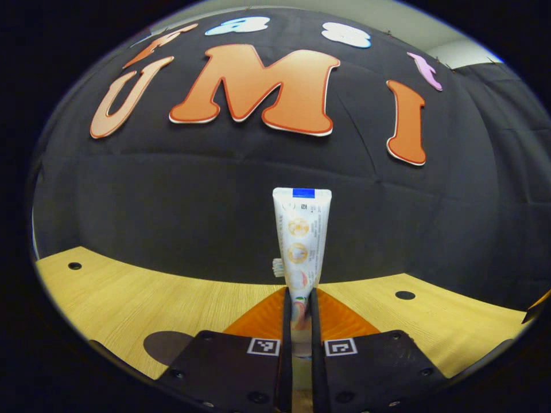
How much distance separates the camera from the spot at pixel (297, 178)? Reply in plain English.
The spot at pixel (297, 178) has a depth from the camera of 15.8 inches.
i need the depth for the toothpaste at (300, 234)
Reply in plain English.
The toothpaste at (300, 234) appears at a camera distance of 4.6 inches.
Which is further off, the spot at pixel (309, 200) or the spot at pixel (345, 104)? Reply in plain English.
In this photo, of the spot at pixel (309, 200) and the spot at pixel (345, 104), the more distant one is the spot at pixel (345, 104).
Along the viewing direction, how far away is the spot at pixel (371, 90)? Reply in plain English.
Measured from the camera, the spot at pixel (371, 90) is 14.7 inches away.
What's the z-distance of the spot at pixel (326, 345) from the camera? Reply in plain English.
Judging by eye, the spot at pixel (326, 345) is 2.3 inches from the camera.
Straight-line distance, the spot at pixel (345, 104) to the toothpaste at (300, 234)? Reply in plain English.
A straight line from the spot at pixel (345, 104) to the toothpaste at (300, 234) would be 17.2 inches long.
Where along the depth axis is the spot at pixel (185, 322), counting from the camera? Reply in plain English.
Measured from the camera, the spot at pixel (185, 322) is 9.4 inches away.
